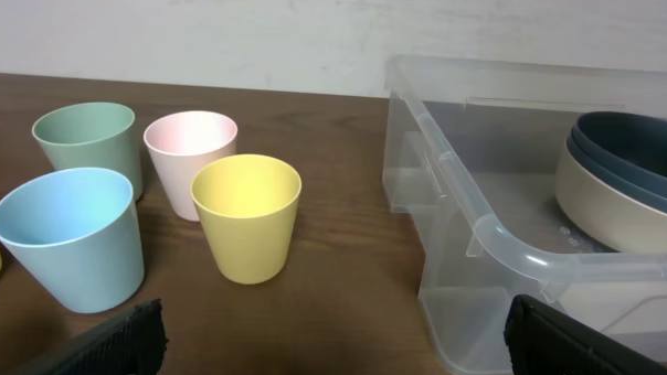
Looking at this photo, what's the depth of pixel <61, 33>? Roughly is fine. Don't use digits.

Twenty-one inches

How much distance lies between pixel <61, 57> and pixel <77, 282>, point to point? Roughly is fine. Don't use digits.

Twenty inches

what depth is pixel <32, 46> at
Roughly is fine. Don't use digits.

Twenty-two inches

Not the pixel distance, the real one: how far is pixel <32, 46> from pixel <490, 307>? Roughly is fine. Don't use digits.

Twenty-eight inches

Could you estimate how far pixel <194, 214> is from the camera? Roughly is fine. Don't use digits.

Thirteen inches

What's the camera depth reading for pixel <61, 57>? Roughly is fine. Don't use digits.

Twenty-two inches

